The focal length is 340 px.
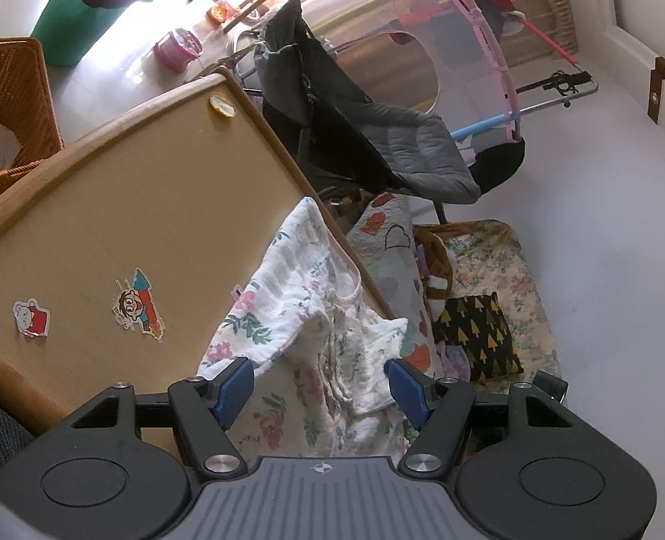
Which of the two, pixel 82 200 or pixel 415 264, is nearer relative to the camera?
pixel 82 200

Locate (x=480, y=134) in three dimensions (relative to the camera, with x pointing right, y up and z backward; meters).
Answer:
(0.705, 0.650, -1.432)

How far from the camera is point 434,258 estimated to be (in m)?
1.33

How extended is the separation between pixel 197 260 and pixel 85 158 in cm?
10.4

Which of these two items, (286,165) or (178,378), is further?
(286,165)

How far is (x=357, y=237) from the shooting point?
128.2 centimetres

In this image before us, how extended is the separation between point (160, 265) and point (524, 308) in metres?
1.55

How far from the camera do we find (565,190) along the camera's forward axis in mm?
1674

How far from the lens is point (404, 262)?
1.15 m

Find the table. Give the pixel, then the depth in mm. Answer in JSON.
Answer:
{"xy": [125, 224], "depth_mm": 172}

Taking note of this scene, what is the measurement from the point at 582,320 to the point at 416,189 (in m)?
1.29

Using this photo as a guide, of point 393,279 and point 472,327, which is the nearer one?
point 393,279

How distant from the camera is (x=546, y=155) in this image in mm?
1784

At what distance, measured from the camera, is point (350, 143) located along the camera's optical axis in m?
0.79

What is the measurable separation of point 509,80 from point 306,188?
119.5 cm

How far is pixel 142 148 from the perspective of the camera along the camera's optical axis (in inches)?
7.83

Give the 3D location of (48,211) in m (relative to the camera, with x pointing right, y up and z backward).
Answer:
(-0.143, 0.032, -0.126)

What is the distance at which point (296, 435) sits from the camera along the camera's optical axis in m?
0.24
